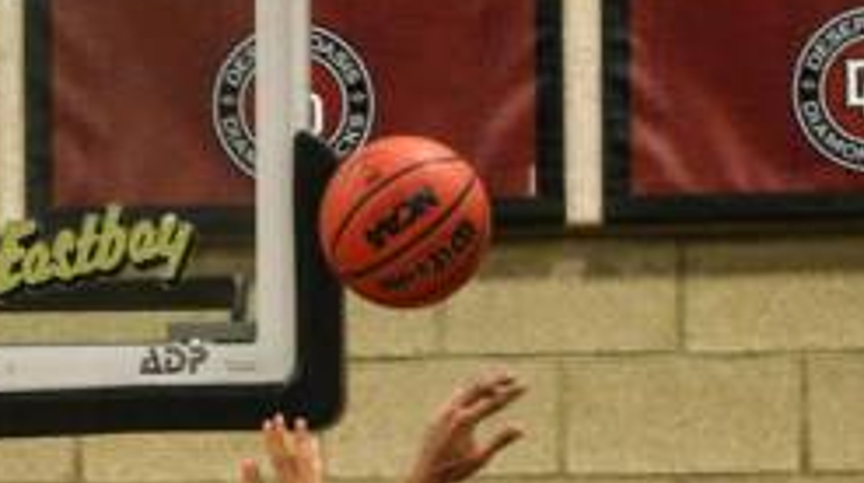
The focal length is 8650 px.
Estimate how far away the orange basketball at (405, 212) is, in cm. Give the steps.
Opposite edges: (405, 135), (405, 311)
Physical size ≈ 28.5 cm
Size in pixels = 311 − 135 = 176 px
Distance from the camera = focal length × physical size / size in pixels = 8650 × 28.5 / 176 = 1400.7 cm
